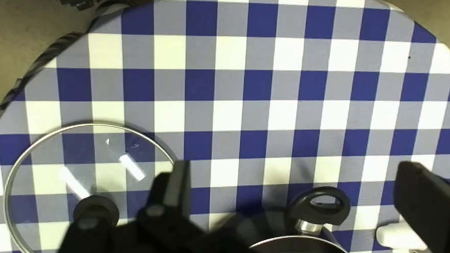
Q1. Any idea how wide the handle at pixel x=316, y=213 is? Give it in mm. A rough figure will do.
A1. 75

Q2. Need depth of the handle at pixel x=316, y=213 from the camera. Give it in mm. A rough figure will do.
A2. 470

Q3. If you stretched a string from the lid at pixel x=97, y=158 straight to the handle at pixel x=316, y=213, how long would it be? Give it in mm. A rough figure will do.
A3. 301

